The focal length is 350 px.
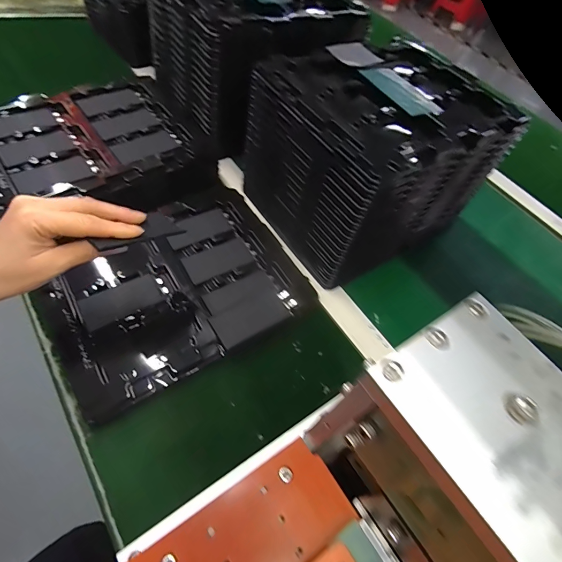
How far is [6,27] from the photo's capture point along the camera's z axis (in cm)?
72.7

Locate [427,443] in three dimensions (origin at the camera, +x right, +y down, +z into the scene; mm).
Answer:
(59, 65, 141)

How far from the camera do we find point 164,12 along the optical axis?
510 mm

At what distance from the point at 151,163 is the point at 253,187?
0.469ft

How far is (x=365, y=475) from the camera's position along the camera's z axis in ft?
0.74

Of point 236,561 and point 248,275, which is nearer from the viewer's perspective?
point 236,561

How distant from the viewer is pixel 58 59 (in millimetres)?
764

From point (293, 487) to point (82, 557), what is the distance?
27.1cm

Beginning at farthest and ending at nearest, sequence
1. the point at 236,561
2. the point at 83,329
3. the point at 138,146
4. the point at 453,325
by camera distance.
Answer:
1. the point at 138,146
2. the point at 83,329
3. the point at 236,561
4. the point at 453,325

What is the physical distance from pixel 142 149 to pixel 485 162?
45.7 centimetres

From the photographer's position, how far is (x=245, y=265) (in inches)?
17.55

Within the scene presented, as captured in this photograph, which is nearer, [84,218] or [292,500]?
[292,500]

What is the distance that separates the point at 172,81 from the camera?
594 millimetres

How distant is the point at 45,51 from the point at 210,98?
532mm

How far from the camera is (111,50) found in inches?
30.33

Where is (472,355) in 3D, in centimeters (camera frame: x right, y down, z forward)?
(8.8, 3.4, 16.1)

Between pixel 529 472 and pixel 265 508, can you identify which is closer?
pixel 529 472

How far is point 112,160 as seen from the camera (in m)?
0.48

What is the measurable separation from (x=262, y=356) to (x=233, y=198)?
0.756ft

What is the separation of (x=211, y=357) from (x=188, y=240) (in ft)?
0.52

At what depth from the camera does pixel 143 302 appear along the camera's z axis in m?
0.39

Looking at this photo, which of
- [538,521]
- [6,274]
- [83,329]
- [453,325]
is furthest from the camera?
[83,329]

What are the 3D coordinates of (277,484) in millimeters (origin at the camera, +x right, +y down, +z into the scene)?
(-2, 138, 239)
